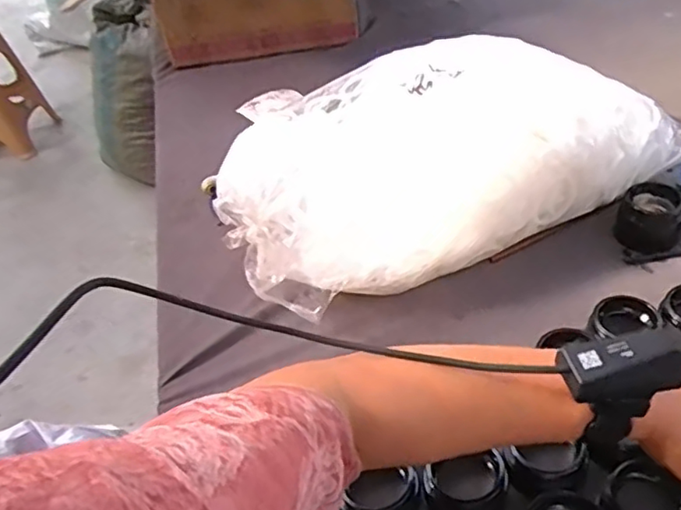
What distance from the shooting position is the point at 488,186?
1.928 feet

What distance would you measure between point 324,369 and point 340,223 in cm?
28.7

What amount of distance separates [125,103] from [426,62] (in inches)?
73.30

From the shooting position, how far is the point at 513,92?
24.71 inches

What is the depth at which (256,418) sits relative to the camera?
31.4cm

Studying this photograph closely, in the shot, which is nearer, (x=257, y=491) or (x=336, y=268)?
(x=257, y=491)

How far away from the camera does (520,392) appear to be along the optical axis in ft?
1.149

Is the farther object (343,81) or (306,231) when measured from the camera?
(343,81)

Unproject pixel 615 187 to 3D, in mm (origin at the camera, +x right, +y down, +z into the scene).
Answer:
(303, -75, 647)

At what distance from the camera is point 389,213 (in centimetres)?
62.0

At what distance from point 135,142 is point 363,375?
2.165 m

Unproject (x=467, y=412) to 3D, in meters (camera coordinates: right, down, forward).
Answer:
(0.077, 0.094, 0.355)

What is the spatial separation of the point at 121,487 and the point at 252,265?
40.2cm

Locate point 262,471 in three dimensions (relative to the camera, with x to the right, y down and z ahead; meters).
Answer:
(-0.037, 0.103, 0.287)

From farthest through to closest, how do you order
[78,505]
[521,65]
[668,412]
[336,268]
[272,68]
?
[272,68], [521,65], [336,268], [668,412], [78,505]

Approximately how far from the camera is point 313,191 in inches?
26.31

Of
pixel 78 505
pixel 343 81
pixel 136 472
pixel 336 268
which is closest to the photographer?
pixel 78 505

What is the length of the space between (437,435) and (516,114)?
1.216ft

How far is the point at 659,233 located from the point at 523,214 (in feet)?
0.548

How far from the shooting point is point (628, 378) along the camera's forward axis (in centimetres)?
33.1

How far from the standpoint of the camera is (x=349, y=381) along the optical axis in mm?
362

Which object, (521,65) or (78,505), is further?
(521,65)

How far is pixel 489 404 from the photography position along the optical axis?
0.353 meters
